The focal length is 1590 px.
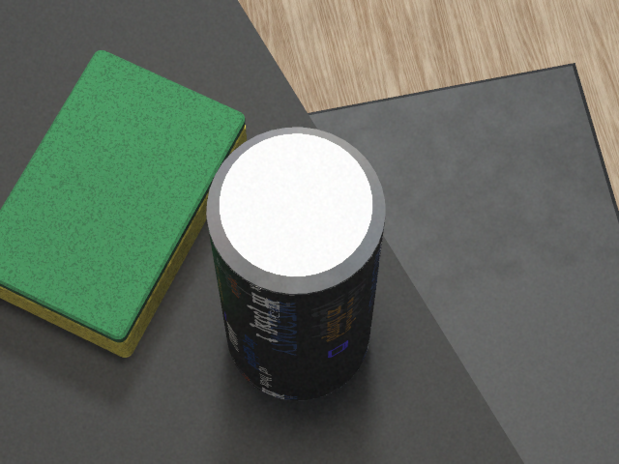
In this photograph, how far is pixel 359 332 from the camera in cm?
53.1

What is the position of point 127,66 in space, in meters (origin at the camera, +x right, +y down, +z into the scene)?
(-0.069, -0.063, 0.601)

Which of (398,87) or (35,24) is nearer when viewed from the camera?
(35,24)

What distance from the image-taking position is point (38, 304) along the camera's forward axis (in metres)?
0.576

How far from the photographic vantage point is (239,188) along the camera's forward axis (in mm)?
467

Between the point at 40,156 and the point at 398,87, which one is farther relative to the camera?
the point at 398,87

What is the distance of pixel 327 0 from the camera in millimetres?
1494

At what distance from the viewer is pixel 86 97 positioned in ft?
1.956

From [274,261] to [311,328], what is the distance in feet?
0.138

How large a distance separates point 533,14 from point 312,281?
1.073 metres

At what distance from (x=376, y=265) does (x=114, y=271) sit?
0.124m

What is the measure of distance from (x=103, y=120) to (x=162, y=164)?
0.095 feet

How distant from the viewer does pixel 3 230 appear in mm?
577

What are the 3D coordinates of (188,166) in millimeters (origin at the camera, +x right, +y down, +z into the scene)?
(-45, -24, 586)

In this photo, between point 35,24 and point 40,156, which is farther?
point 35,24

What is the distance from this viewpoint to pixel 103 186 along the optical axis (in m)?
0.584

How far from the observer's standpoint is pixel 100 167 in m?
0.586
